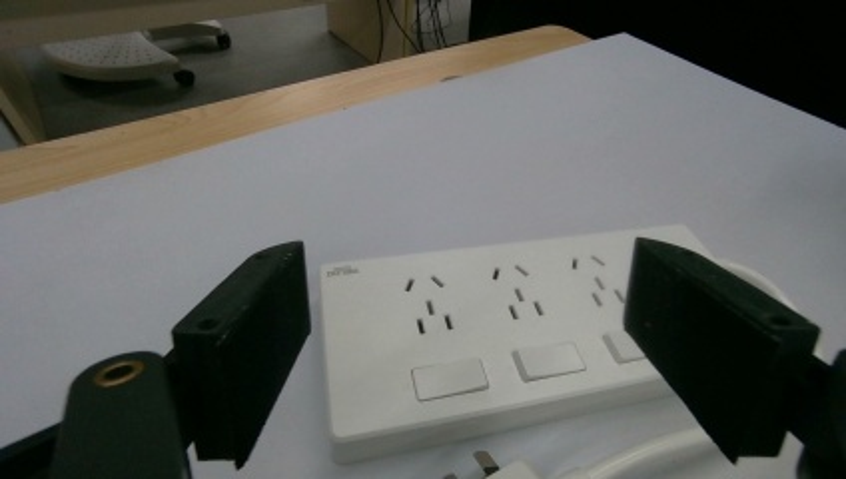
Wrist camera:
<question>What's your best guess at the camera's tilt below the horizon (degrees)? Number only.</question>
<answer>46</answer>
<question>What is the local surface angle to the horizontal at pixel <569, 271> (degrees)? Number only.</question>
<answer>0</answer>
